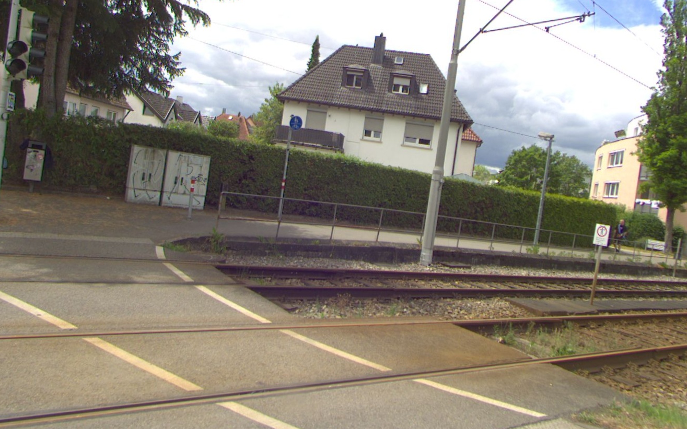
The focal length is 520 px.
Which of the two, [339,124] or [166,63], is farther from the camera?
[339,124]

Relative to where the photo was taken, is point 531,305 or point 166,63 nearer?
point 531,305

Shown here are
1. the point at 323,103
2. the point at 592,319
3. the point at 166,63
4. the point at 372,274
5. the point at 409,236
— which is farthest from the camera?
the point at 323,103

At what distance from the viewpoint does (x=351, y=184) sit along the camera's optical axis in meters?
16.7

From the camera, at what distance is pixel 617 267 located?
19933 mm

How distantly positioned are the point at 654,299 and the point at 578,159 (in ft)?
202

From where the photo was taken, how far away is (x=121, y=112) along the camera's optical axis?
50412 millimetres

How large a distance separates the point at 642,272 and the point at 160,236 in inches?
765

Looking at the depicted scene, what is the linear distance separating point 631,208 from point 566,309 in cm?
3748

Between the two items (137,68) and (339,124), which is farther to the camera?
(339,124)

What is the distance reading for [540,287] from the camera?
521 inches

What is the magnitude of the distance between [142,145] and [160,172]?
0.82m

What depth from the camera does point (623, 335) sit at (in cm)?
886

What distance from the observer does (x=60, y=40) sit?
12208 mm

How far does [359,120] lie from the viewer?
3212 cm

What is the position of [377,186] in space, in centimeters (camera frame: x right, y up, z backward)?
(113, 90, -1729)

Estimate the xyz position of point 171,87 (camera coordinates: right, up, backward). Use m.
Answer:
(-4.93, 3.50, -14.61)

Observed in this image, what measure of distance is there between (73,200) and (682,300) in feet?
52.8

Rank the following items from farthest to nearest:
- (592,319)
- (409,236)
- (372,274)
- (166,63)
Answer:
(409,236), (166,63), (372,274), (592,319)

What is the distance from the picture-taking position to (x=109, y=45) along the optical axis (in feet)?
47.3

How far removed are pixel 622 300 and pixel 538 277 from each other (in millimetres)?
2803

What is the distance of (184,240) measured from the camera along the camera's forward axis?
31.9 ft

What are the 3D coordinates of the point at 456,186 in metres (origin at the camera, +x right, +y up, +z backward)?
(4.27, 1.03, -19.49)
